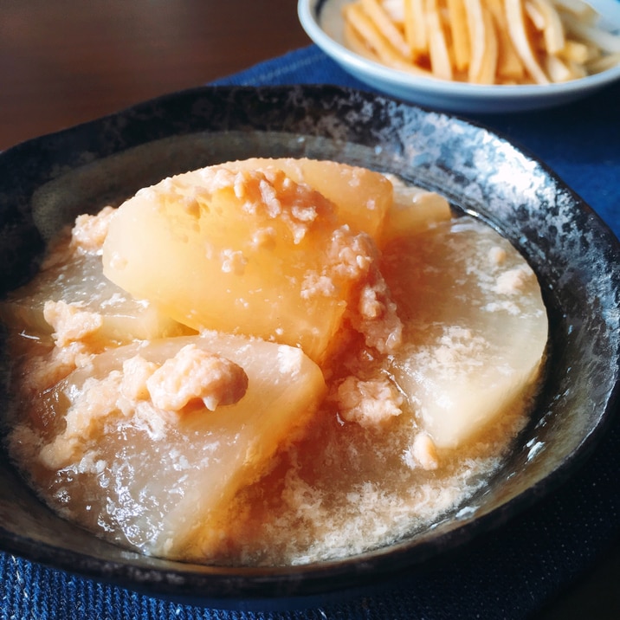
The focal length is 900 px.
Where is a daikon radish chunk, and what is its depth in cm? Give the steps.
Pixel: (167, 447)
Edge pixels: (40, 483), (323, 384)
Apparent span = sqrt((323 - 40)^2 + (483 - 384)^2) = 300 px
Real span ≈ 6.8 cm
Depth = focal length * real span / apparent span = 900 * 6.8 / 300 = 20.4 cm
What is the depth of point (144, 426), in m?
0.206
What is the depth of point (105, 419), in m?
0.208
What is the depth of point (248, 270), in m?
0.216
